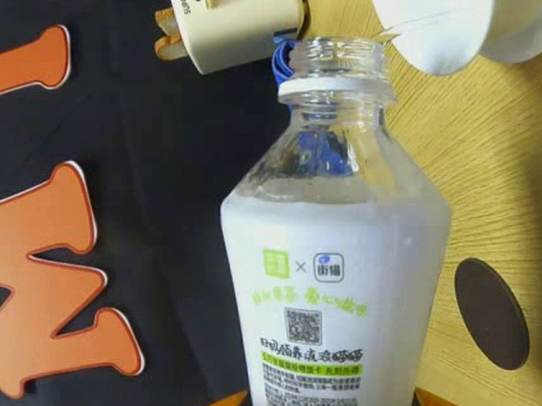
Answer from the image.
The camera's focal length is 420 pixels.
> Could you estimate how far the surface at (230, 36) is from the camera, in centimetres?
43.3 cm
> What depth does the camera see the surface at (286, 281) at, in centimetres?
8.5 cm
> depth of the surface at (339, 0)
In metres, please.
0.324 m
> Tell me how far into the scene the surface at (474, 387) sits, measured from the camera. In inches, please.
12.5 in
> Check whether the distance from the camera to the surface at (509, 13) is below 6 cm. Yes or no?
no
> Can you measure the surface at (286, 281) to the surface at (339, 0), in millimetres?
334 mm
